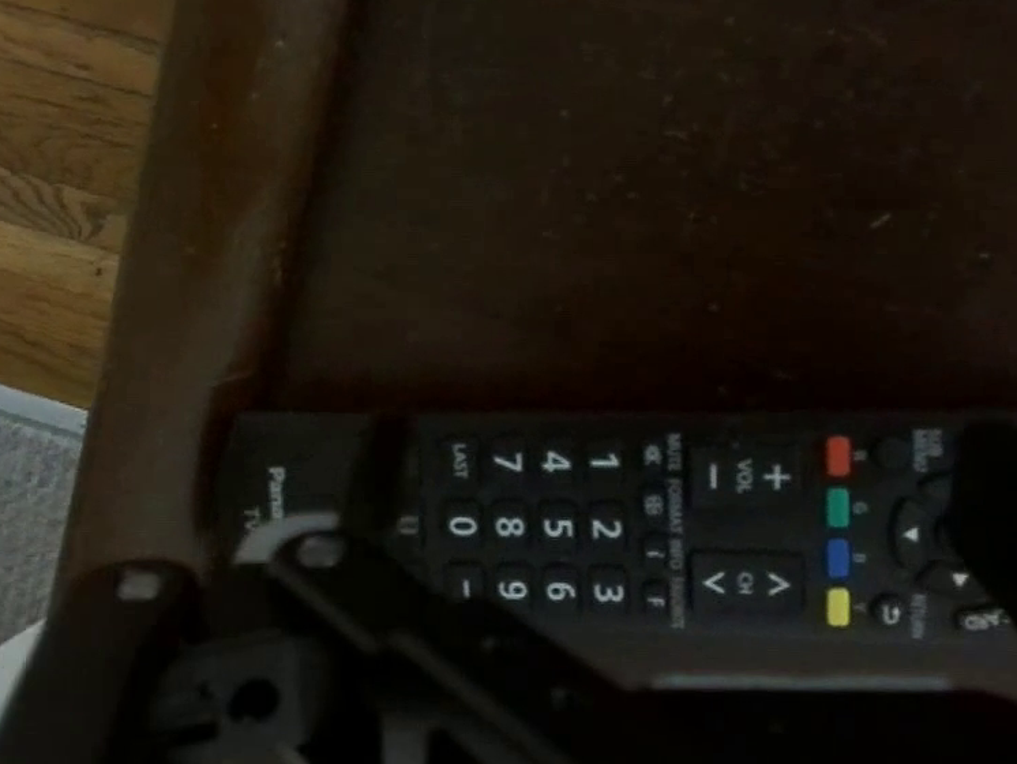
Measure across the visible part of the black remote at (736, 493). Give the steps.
Real size ~ 4.8 cm
Endpoints: (736, 415), (737, 638)
Size in pixels = sqrt((737 - 736)**2 + (638 - 415)**2) = 223 px
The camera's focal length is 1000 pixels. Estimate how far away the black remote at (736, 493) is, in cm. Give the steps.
Distance from the camera = focal length * real size / size in pixels = 1000 * 4.8 / 223 = 21.5 cm
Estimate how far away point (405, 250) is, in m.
0.24
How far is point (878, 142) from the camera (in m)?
0.22
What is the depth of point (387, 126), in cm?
23.9
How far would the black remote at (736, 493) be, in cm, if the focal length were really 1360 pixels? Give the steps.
Distance from the camera = focal length * real size / size in pixels = 1360 * 4.8 / 223 = 29.3 cm
